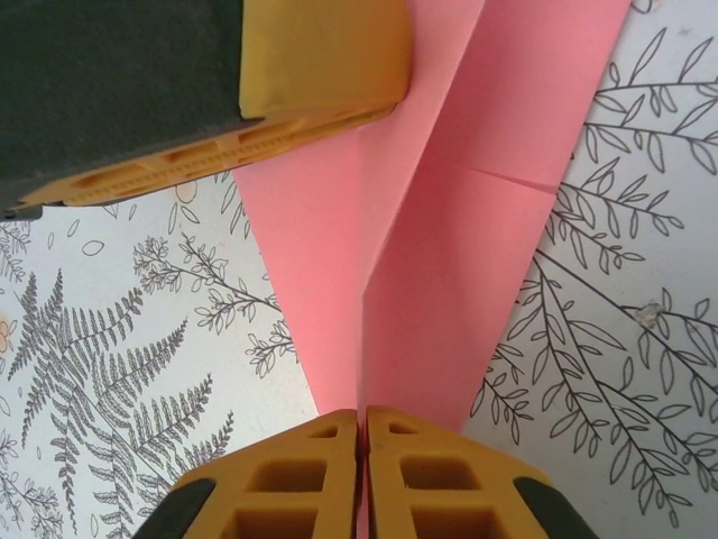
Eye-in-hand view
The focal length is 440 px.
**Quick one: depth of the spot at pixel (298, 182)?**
11.0 cm

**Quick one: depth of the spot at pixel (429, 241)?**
9.1 cm

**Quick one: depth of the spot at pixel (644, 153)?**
7.6 cm

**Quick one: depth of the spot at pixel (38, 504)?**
17.4 cm

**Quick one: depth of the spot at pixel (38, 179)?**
4.8 cm

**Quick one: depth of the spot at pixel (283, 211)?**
11.3 cm

